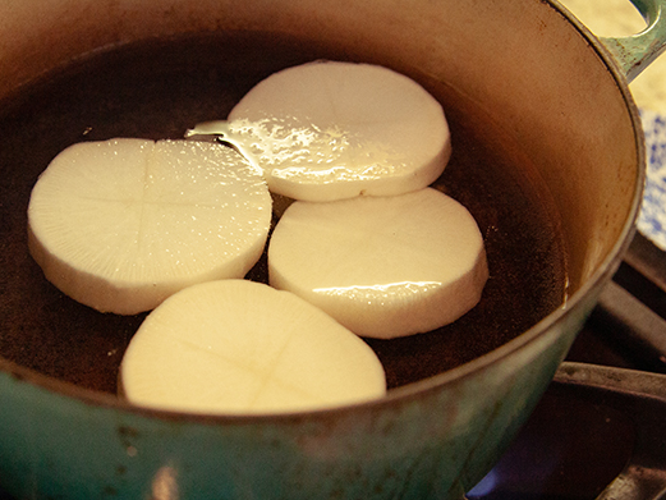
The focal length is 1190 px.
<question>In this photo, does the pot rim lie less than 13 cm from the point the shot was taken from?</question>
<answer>no</answer>
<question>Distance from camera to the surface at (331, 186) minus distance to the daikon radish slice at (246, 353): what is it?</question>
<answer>~7.0 cm</answer>
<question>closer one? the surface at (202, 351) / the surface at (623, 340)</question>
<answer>the surface at (202, 351)</answer>
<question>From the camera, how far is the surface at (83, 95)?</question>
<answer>~53.6 cm</answer>
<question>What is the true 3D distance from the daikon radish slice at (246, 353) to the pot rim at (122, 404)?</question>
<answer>~11.0 cm</answer>
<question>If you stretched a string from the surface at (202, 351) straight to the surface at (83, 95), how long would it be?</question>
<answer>~17.4 cm</answer>
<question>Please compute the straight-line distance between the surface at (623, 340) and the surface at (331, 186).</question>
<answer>~13.3 cm</answer>
